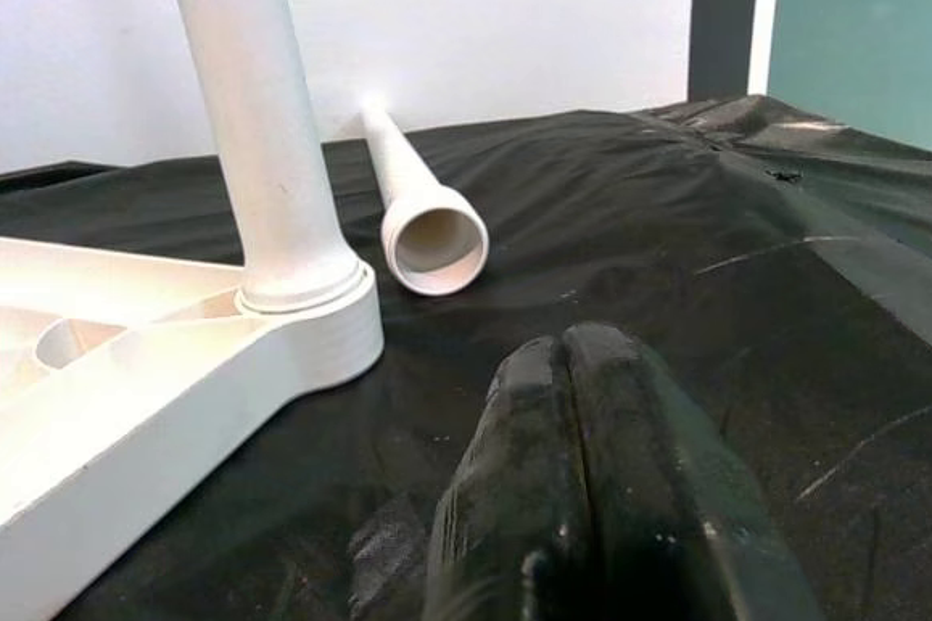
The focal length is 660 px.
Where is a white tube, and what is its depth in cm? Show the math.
Position in the image: (300, 264)
Edges: (208, 112), (307, 90)
Size in the image = sqrt((307 - 208)**2 + (112 - 90)**2) = 101 px
True size ~ 3.4 cm
Distance = focal length * true size / size in the image = 660 * 3.4 / 101 = 22.2 cm
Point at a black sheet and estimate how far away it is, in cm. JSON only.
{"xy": [823, 275], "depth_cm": 31.4}
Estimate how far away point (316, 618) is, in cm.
16.8
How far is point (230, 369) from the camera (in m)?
0.220
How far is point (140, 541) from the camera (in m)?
0.194
